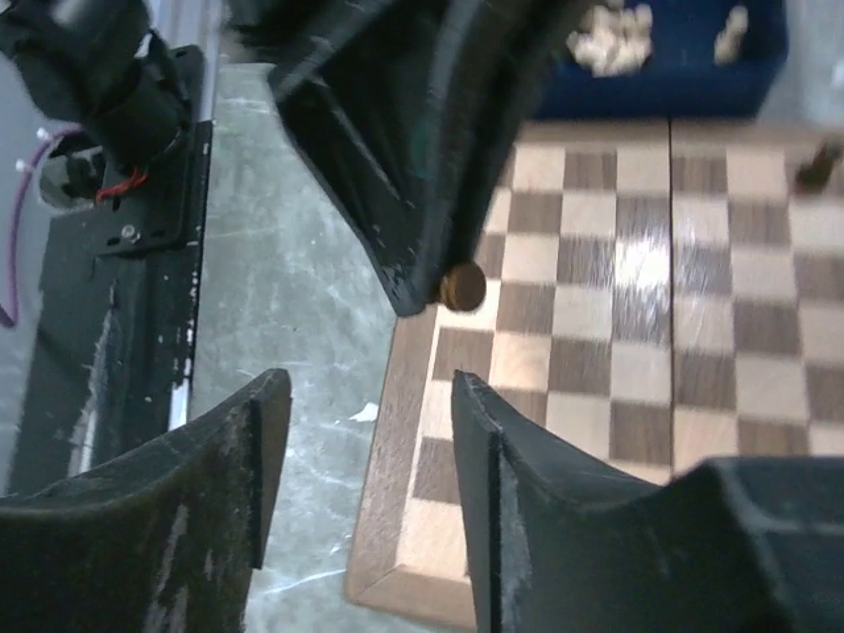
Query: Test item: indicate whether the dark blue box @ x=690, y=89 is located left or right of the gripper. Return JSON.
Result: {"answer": "right"}
